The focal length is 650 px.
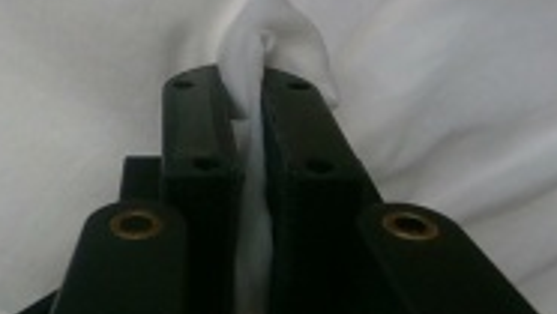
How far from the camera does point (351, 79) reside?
7.83 inches

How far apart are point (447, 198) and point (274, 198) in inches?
4.47

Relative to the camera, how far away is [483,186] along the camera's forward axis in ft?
0.637

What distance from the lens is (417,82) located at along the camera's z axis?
201mm

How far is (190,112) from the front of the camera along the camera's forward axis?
0.096 metres

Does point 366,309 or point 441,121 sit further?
point 441,121

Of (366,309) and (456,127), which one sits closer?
(366,309)

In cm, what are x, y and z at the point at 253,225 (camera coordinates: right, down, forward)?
(-0.4, 0.9, 9.2)

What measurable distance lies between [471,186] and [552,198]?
0.074 feet

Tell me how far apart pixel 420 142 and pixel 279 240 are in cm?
12.1

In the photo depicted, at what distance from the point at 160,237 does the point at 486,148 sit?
14.6cm

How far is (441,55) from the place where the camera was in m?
0.204

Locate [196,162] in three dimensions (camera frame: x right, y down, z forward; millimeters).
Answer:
(-11, 1, 83)

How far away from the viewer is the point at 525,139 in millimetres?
201

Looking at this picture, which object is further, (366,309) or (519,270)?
(519,270)

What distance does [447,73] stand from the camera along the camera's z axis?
0.203 metres

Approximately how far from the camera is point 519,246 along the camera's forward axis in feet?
0.619

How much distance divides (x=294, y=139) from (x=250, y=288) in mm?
21

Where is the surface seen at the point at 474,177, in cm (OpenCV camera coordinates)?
(5.4, 0.5, 19.5)

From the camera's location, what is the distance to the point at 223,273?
0.081m
